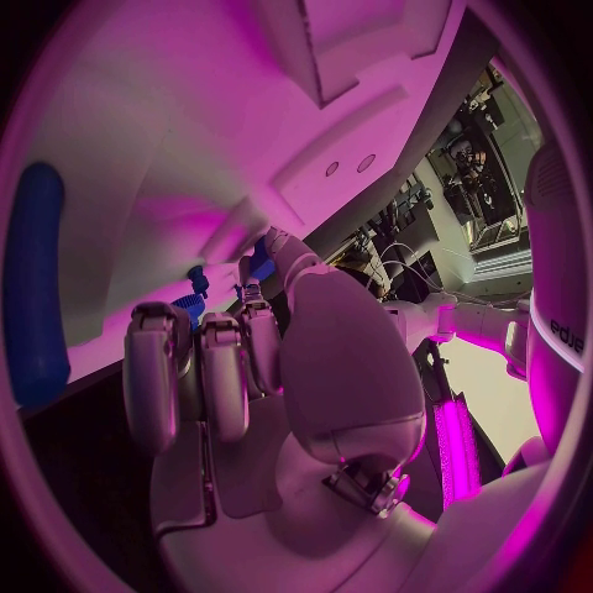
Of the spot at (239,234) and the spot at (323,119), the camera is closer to the spot at (323,119).
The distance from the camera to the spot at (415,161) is 24.5 centimetres.
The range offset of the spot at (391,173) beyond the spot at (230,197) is 15.6 centimetres.
